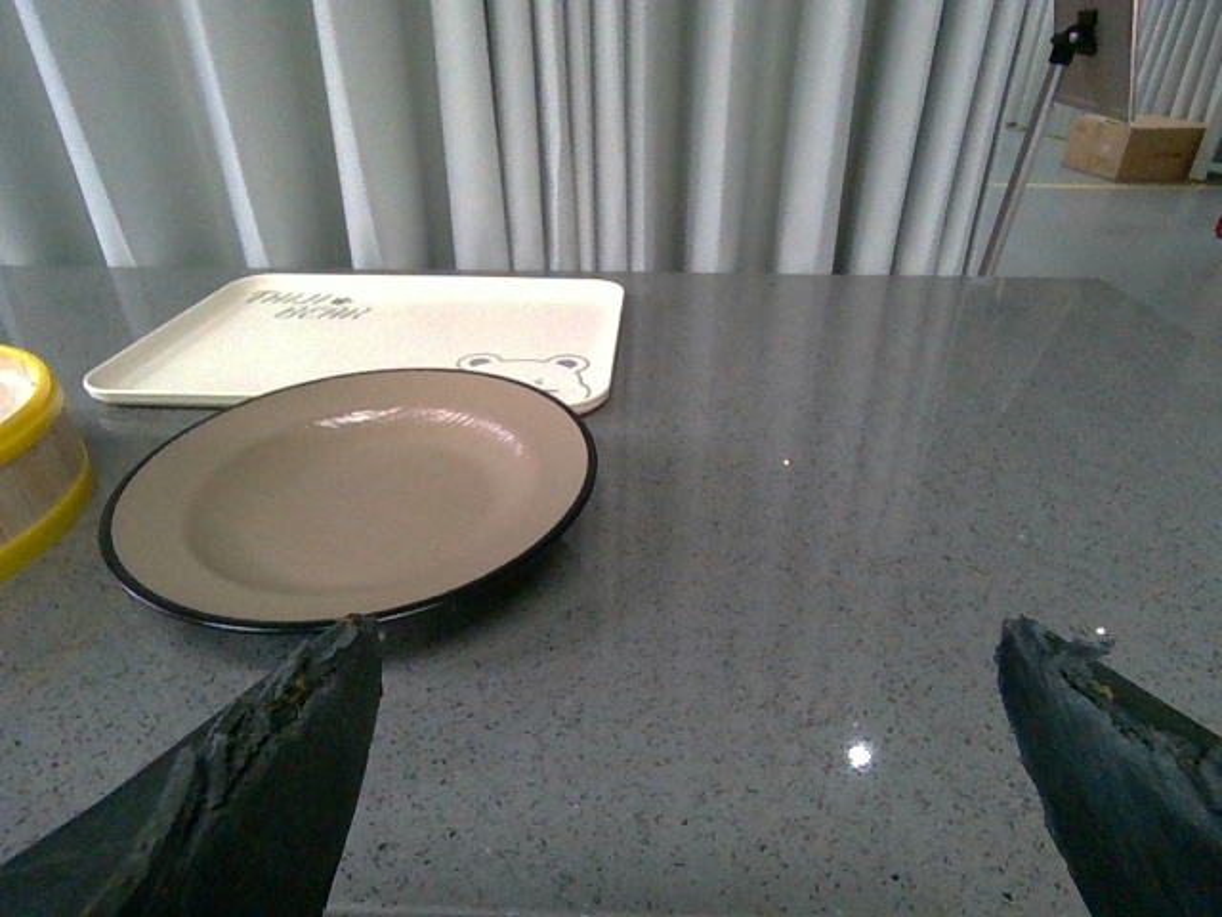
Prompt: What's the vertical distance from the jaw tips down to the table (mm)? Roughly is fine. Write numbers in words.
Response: One hundred sixty-three millimetres.

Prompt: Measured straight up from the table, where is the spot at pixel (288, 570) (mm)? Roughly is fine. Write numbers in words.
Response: Twenty millimetres.

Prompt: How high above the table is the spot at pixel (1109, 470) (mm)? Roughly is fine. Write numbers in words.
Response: Zero millimetres.

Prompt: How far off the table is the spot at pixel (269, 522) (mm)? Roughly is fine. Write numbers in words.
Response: Twenty-two millimetres.

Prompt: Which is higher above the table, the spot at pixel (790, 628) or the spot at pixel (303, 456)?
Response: The spot at pixel (303, 456).

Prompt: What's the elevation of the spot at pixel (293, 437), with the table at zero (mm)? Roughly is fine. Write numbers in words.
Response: Thirty-four millimetres.

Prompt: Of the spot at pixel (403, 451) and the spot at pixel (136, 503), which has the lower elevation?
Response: The spot at pixel (403, 451).

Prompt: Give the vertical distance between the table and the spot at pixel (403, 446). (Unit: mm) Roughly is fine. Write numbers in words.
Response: Twenty-five millimetres.

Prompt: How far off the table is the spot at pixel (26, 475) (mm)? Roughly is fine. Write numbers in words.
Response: Forty-one millimetres.

